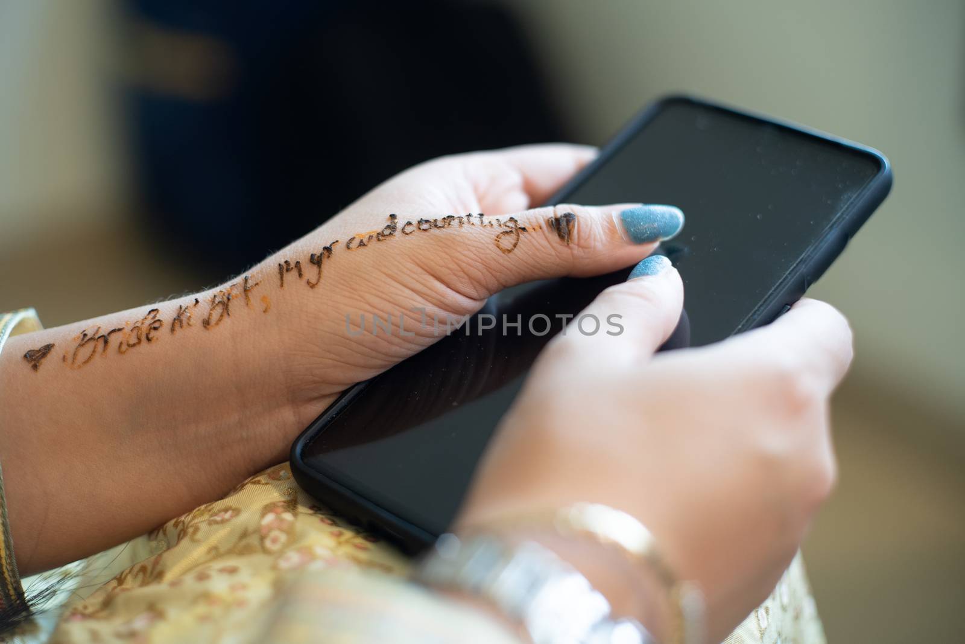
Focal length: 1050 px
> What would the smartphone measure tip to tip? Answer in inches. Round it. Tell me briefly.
I'd say 6 inches.
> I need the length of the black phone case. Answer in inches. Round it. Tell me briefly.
6 inches end to end.
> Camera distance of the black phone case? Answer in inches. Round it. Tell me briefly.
Approximately 10 inches.
